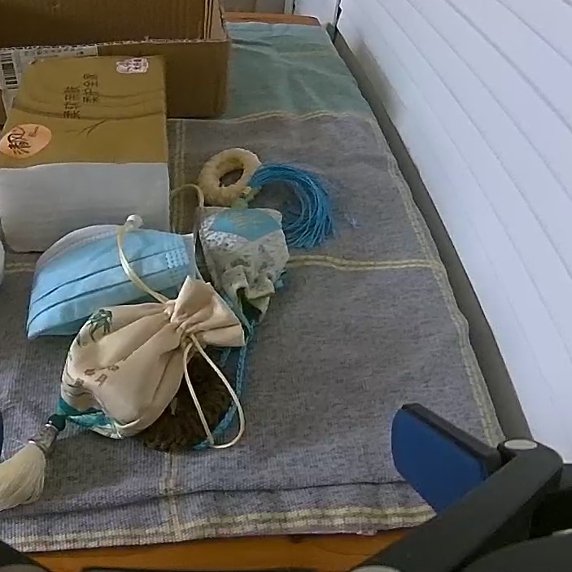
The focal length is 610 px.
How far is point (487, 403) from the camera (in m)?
0.270
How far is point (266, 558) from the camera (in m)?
0.216
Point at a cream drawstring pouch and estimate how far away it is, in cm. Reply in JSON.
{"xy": [123, 373], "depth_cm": 23.3}
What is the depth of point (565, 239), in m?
0.243
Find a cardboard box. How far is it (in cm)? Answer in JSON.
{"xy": [68, 13], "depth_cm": 49.9}
